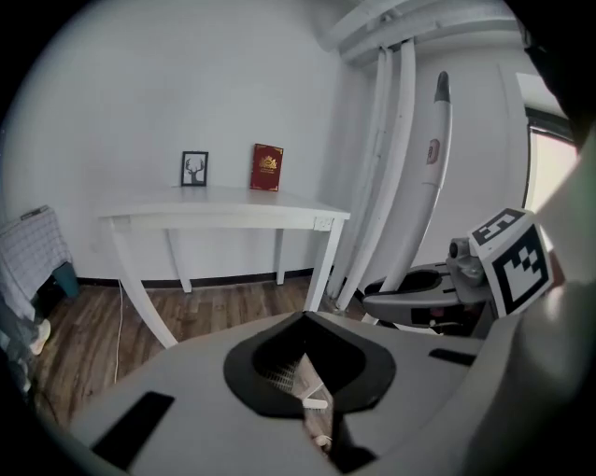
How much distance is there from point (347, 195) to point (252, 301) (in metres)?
1.120

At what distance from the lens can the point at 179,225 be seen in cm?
29.1

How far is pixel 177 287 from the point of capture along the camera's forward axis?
842 millimetres

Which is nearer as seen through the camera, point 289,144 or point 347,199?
point 289,144

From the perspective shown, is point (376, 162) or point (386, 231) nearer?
point (376, 162)

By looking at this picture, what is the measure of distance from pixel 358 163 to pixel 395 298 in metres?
1.231

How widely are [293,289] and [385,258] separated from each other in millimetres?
729

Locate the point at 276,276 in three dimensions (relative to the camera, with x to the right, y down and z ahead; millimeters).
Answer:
(-170, 314, 1109)

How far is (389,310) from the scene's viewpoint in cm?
12.0

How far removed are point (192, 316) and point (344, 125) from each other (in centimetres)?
168.8

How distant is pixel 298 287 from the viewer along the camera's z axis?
1.116 metres

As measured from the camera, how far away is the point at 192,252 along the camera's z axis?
32.19 inches

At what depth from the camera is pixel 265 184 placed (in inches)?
31.94

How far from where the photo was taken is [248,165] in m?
0.765

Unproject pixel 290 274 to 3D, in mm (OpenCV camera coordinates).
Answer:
(-69, 320, 1196)

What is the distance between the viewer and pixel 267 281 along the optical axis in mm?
1128

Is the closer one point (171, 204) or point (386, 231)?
point (171, 204)

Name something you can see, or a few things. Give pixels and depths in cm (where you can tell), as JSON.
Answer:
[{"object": "handle", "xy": [436, 185]}, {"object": "red book", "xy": [266, 167], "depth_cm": 77.4}]
